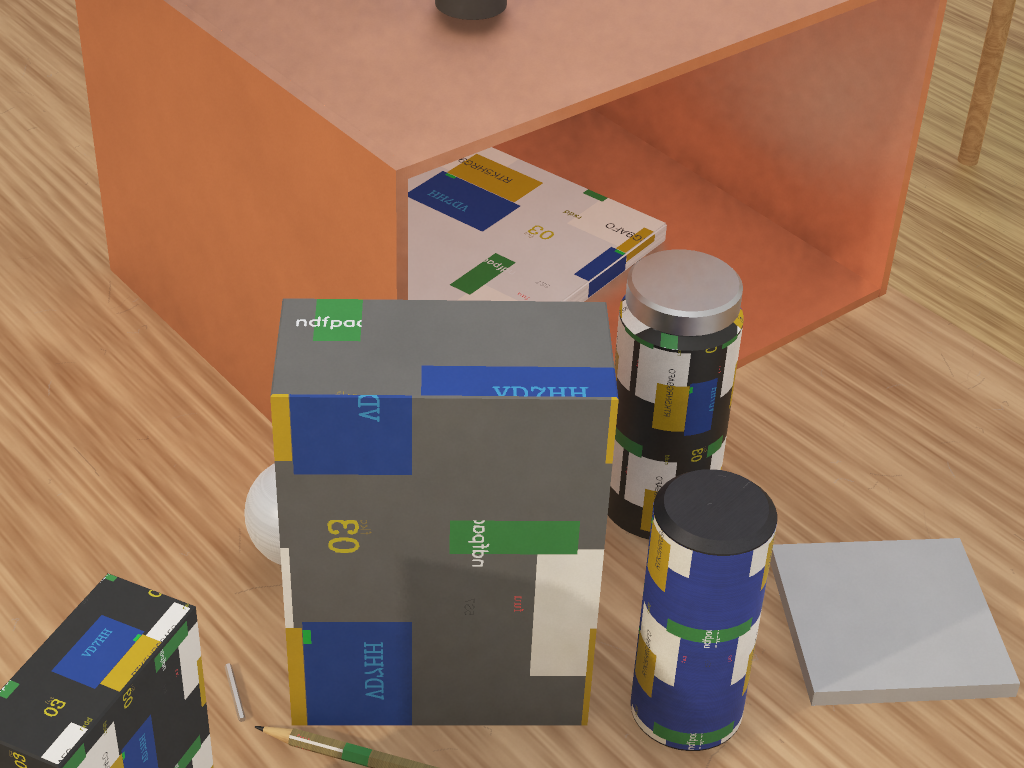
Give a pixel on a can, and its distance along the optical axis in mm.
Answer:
[701, 607], 742 mm

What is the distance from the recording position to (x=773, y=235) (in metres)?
1.137

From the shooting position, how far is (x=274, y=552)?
33.97 inches

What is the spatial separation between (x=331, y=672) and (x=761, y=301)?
0.417 metres

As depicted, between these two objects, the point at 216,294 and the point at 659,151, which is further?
the point at 659,151

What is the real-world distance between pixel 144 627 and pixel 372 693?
0.643 feet

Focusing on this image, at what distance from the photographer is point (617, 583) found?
890 millimetres

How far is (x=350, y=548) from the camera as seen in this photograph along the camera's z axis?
739 mm

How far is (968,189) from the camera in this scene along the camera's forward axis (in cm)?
235.3

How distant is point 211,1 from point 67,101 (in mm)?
401

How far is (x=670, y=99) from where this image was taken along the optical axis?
1.186 metres

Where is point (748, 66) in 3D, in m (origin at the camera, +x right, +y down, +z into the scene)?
(0.152, -0.204, 1.113)

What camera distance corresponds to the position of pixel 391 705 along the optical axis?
80.2 centimetres

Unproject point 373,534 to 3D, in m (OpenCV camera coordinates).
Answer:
(-0.059, 0.064, 0.734)

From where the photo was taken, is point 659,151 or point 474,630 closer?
point 474,630

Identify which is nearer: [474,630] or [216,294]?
[474,630]

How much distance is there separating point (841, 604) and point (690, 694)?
0.130 metres

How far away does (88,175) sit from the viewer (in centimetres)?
117.6
